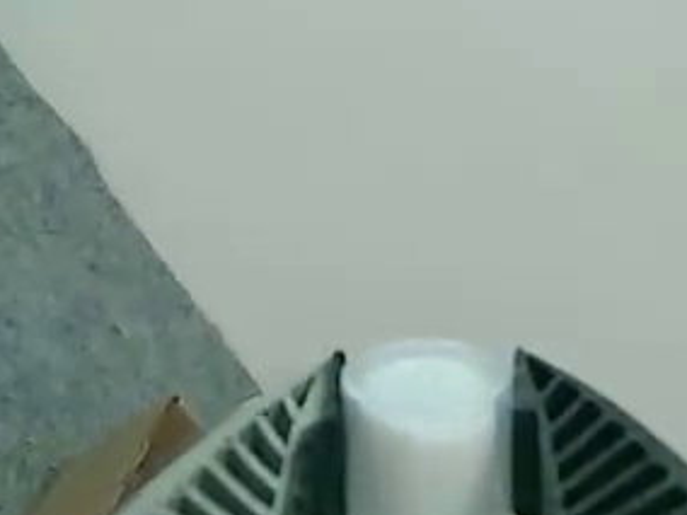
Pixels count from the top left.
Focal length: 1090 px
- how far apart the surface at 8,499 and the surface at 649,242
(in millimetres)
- 295 millimetres
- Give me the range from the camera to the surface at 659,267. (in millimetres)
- 503 millimetres
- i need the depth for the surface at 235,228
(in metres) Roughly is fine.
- 0.52 metres
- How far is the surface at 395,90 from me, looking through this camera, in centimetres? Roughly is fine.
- 49 centimetres
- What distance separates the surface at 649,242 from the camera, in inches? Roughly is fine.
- 20 inches
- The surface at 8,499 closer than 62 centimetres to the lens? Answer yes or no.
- yes
